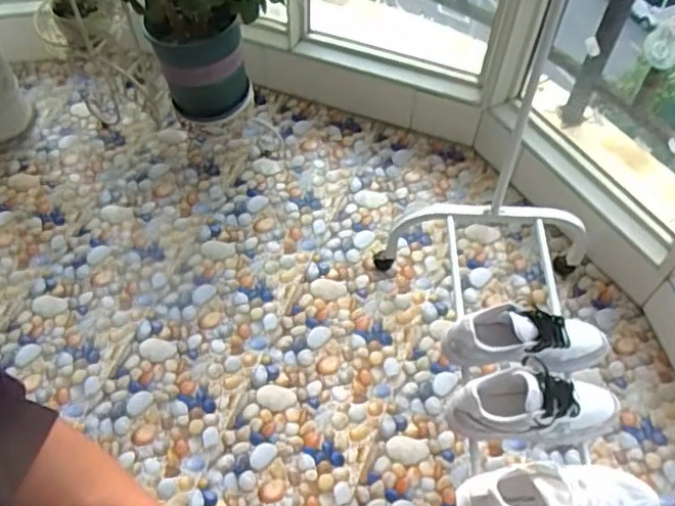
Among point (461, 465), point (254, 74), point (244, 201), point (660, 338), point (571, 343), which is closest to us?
point (571, 343)

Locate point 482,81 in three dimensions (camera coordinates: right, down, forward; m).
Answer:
(0.349, -0.418, 1.634)

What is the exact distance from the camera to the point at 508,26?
4.981 feet

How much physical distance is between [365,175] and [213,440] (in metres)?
0.782

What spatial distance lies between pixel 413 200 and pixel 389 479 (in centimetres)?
71.3

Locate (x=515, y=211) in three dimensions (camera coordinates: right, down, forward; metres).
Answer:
(0.370, -0.087, 1.394)

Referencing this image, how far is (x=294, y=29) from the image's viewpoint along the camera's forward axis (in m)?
1.680

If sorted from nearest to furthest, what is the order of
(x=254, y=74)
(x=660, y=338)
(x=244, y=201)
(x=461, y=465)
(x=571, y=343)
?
(x=571, y=343)
(x=461, y=465)
(x=660, y=338)
(x=244, y=201)
(x=254, y=74)

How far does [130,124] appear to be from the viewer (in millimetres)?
1844

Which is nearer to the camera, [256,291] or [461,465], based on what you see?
[461,465]

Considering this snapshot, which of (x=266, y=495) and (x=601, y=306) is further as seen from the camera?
(x=601, y=306)

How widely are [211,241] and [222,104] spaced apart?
1.113ft

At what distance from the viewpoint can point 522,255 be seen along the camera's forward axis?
5.219 feet

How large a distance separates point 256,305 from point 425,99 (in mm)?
685

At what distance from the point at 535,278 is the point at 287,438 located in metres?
0.688

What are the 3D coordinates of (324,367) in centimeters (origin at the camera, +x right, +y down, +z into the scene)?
(-3.0, 25.2, 143.0)

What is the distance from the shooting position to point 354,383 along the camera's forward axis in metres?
1.405

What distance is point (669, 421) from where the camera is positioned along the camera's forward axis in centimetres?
137.6

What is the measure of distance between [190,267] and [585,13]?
40.99 inches

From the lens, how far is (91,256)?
5.177ft

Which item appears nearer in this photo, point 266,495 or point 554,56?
point 266,495

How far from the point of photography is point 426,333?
4.815 ft

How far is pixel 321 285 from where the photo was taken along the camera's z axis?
154.1 cm
